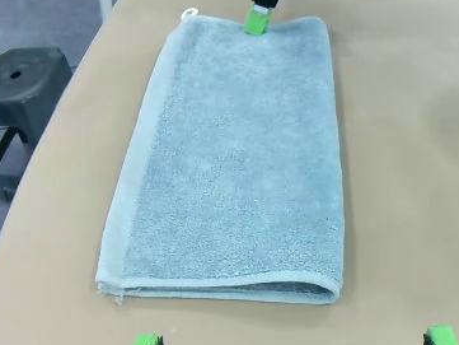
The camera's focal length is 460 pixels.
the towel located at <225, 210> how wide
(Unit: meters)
About 0.18 meters

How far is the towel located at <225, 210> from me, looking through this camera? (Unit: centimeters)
About 35 centimeters

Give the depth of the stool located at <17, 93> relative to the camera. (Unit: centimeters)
About 108 centimeters

